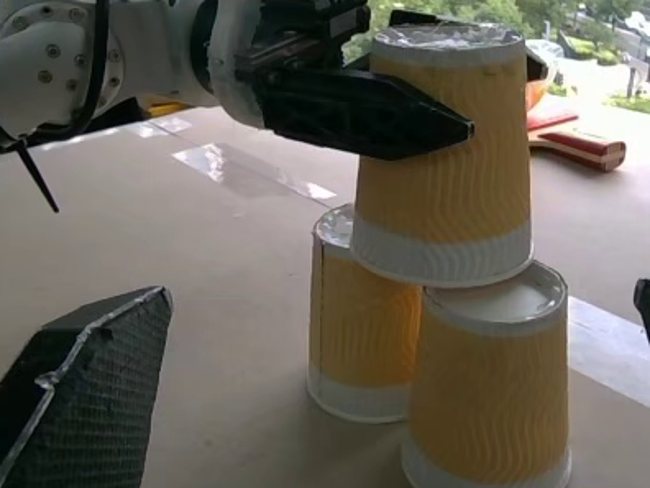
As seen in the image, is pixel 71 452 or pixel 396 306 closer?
pixel 71 452

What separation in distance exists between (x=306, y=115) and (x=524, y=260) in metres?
0.099

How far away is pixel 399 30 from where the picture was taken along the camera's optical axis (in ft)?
0.796

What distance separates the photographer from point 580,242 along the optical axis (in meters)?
0.439

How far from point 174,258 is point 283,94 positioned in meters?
0.246

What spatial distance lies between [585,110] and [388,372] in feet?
1.654

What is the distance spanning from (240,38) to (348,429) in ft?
0.581

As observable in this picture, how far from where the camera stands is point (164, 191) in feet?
1.905

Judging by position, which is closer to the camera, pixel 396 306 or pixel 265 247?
pixel 396 306

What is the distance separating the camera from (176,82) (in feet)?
0.986

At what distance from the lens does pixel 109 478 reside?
78 millimetres

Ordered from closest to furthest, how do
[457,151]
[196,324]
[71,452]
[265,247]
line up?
1. [71,452]
2. [457,151]
3. [196,324]
4. [265,247]

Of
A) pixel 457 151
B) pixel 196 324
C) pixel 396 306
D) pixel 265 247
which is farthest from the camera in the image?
pixel 265 247

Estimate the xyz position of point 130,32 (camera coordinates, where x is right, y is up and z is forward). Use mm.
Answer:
(-87, 94, 293)

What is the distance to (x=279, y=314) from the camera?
15.24 inches

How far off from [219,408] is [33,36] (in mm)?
189

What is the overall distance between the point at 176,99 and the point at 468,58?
153 mm

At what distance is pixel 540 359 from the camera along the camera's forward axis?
0.233 meters

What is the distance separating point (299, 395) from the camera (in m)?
0.327

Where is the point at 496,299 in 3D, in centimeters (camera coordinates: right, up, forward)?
(6.2, -2.0, 23.8)

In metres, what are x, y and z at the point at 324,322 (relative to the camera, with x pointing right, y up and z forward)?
(-0.001, -0.035, 0.297)

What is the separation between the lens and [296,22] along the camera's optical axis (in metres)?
0.256

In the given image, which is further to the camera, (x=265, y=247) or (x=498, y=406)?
(x=265, y=247)
